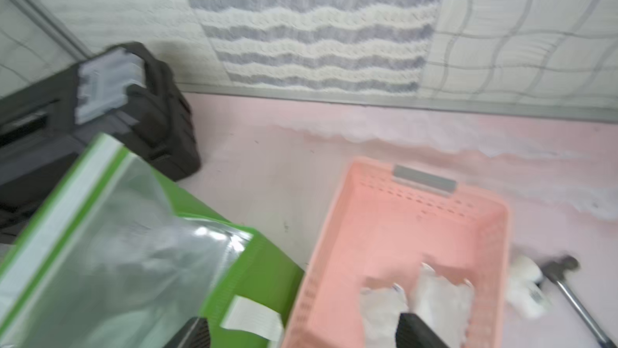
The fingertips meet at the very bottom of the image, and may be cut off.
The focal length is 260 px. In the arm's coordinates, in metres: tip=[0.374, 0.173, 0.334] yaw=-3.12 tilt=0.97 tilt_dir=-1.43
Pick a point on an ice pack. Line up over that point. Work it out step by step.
Ice pack: at (383, 315)
Where the gripper would land: (340, 330)
Offset right in the picture ≈ 0.059 m
Offset up in the picture ≈ 0.017 m
Picture right, in the arm's axes = (cos(yaw), sin(yaw)) = (cos(-3.12), sin(-3.12)) = (-1.000, -0.022)
Picture up, in the arm's axes = (-sin(yaw), cos(yaw)) = (0.022, -1.000)
Move = offset right * picture right + offset up * picture up = 0.059 * (-1.000, -0.022) + 0.017 * (0.022, -1.000) = (-0.059, -0.018) m
Target = tip + move = (0.374, 0.173) + (-0.059, -0.018) = (0.315, 0.155) m
Distance to move = sqrt((-0.059)^2 + (-0.018)^2) = 0.062 m
Already lined up (within 0.02 m)? 0.062 >= 0.02, so no
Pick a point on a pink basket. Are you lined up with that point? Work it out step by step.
Pink basket: at (395, 210)
Where the gripper would land: (340, 330)
Offset right in the picture ≈ 0.099 m
Offset up in the picture ≈ 0.160 m
Picture right, in the arm's axes = (cos(yaw), sin(yaw)) = (cos(-3.12), sin(-3.12)) = (-1.000, -0.022)
Picture up, in the arm's axes = (-sin(yaw), cos(yaw)) = (0.022, -1.000)
Move = offset right * picture right + offset up * picture up = 0.099 * (-1.000, -0.022) + 0.160 * (0.022, -1.000) = (-0.095, -0.162) m
Target = tip + move = (0.374, 0.173) + (-0.095, -0.162) = (0.279, 0.011) m
Distance to move = sqrt((-0.095)^2 + (-0.162)^2) = 0.188 m
Lined up (within 0.02 m)? 0.188 >= 0.02, so no
